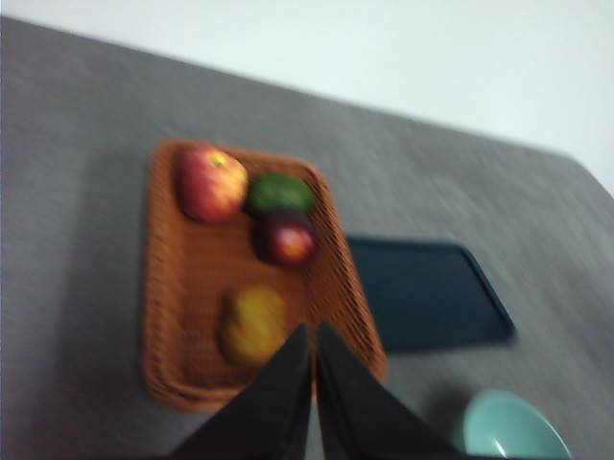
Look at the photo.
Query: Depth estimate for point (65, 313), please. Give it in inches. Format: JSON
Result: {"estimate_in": 14.3}
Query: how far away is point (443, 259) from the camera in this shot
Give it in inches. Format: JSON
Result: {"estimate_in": 24.2}
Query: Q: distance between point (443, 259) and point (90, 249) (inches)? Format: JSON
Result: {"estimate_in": 17.4}
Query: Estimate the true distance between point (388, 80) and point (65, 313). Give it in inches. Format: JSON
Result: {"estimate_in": 26.7}
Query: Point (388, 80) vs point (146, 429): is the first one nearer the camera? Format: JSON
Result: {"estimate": false}
